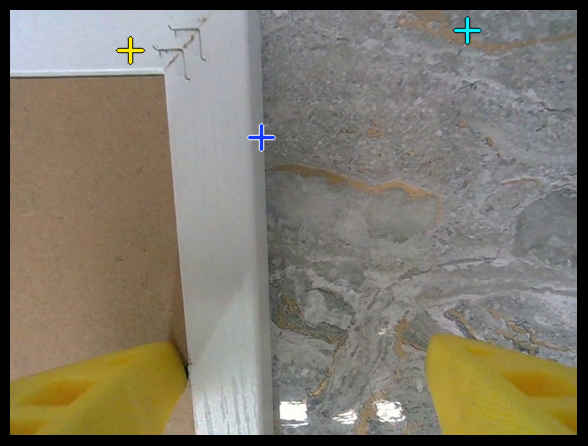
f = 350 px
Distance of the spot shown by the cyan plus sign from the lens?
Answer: Approx. 0.092 m
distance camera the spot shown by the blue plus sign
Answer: Approx. 0.094 m
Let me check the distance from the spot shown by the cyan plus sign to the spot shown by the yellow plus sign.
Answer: Approx. 0.088 m
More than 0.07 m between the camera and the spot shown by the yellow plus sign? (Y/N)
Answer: Y
